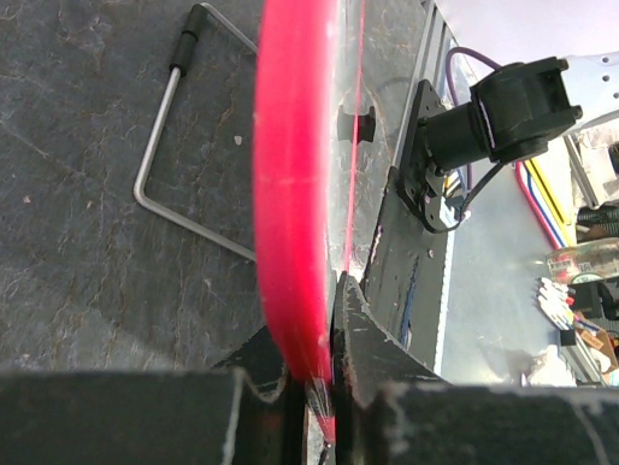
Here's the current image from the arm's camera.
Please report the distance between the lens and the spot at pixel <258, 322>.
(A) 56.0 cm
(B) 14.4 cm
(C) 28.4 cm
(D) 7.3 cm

C

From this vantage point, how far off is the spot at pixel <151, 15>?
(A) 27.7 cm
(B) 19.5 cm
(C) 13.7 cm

A

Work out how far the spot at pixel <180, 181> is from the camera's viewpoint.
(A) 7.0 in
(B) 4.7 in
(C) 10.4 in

C

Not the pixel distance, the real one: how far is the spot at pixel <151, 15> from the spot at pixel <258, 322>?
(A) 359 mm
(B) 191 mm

B

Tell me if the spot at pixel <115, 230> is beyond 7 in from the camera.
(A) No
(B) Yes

B

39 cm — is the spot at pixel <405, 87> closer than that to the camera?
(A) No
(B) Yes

A

